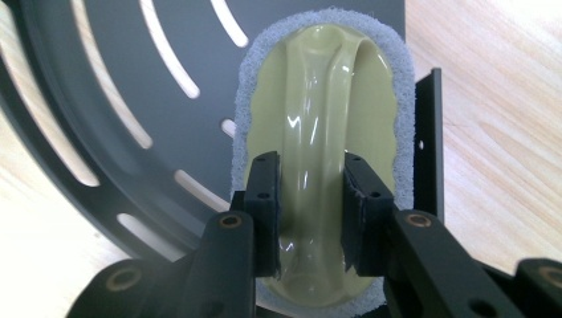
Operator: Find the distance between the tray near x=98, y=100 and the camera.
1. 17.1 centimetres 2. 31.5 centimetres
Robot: 1
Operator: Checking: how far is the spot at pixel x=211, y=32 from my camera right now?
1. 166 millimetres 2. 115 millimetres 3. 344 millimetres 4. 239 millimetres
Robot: 1
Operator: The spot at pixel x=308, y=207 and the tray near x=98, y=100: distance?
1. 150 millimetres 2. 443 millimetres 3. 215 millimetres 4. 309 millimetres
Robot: 1
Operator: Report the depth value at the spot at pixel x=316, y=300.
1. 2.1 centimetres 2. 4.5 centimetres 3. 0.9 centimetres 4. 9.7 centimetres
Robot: 4
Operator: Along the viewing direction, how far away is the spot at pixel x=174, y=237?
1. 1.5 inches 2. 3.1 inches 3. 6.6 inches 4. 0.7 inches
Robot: 3
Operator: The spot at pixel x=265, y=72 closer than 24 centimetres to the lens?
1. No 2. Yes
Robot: 2
